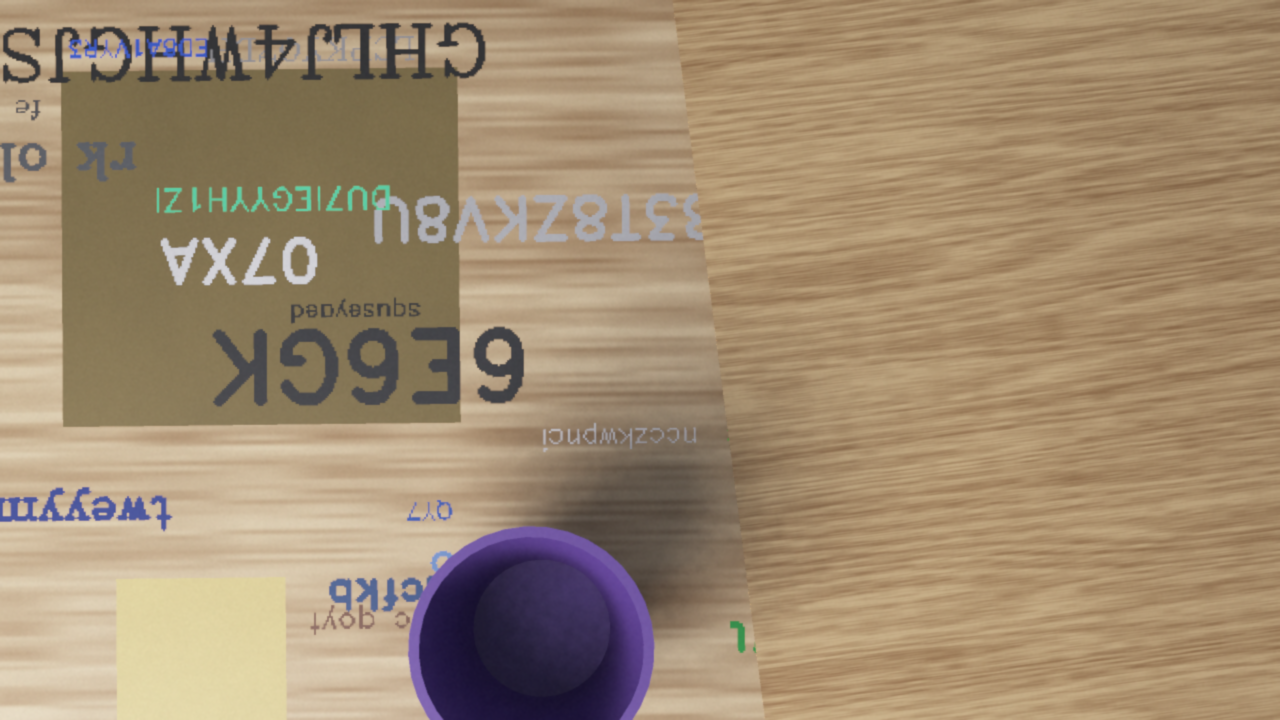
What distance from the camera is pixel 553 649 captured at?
776 mm

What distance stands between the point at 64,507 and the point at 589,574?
0.547 ft

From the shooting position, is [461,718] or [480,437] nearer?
[461,718]

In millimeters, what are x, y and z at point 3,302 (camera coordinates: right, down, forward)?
(-199, -18, 783)

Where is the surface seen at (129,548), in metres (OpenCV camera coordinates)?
(-0.159, 0.059, 0.781)

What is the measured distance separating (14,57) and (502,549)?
0.225 meters

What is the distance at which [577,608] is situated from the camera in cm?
77.6

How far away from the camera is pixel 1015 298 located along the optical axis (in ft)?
2.565

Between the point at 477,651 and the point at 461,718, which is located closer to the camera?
the point at 461,718

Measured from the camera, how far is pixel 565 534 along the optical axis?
0.702 metres

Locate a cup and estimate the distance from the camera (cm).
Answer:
[531, 632], 77.6 cm

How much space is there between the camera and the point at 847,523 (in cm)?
78.0

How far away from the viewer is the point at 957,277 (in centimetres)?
78.2

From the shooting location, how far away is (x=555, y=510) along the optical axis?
30.74 inches

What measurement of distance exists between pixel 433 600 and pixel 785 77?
0.203 m

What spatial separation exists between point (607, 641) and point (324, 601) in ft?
0.293

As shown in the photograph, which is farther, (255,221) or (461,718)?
(255,221)

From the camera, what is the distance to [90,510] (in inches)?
30.74
